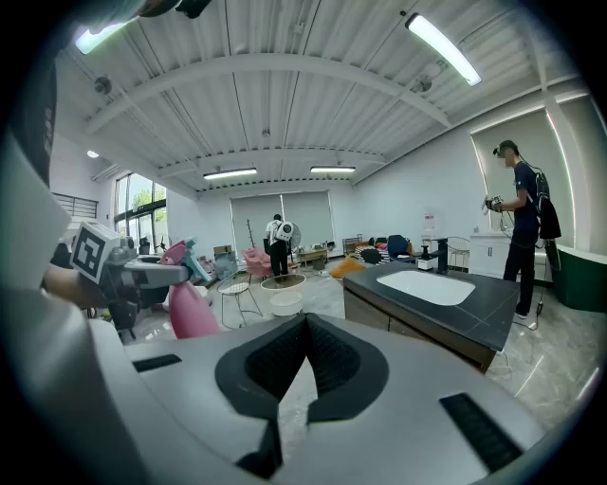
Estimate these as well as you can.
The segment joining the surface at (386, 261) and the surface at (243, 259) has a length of four hundred forty-six centimetres.
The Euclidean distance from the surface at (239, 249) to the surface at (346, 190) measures four hundred fifty-eight centimetres.
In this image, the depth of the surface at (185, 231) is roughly four hundred seven centimetres.
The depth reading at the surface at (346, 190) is five hundred thirty-five centimetres.
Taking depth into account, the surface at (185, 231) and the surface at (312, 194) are four hundred seventy-one centimetres apart.
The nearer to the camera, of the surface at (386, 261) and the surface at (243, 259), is the surface at (386, 261).
